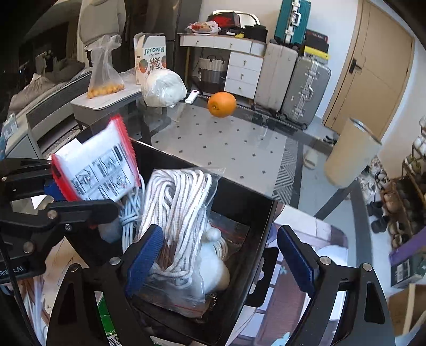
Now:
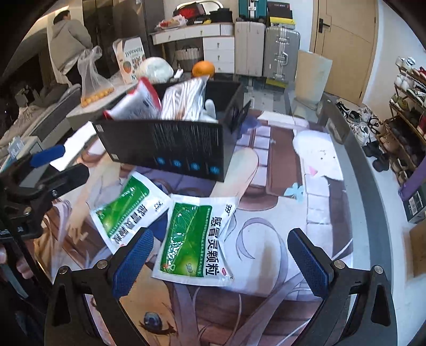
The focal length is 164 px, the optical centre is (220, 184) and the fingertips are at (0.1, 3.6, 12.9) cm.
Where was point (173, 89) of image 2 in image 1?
[163, 179]
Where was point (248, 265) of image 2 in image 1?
out of view
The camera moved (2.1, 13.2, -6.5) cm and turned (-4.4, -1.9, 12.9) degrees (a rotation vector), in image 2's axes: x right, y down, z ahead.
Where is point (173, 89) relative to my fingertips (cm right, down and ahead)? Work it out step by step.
Same point in image 1: (163, 179)
Lens distortion: too large to triangulate
Depth by eye ≈ 19.5 cm
Right of the camera ≈ -6.7 cm
Down from the camera ≈ -13.4 cm
Offset = (right, down, depth) - fingertips = (-6.7, -13.4, 19.5) - (0.1, 3.6, 12.9) = (-6.8, -17.0, 6.6) cm
Is that point where the fingertips would close? no
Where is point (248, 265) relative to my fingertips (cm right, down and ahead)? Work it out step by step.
Same point in image 1: out of view, so can't triangulate
Depth by eye ≈ 12.6 cm
Right of the camera ≈ 2.3 cm
Down from the camera ≈ 6.9 cm
Offset = (right, down, depth) - fingertips = (2.3, 6.9, 12.6) - (0.1, 3.6, 12.9) = (2.2, 3.3, -0.3) cm
Is that point where the fingertips would close? no
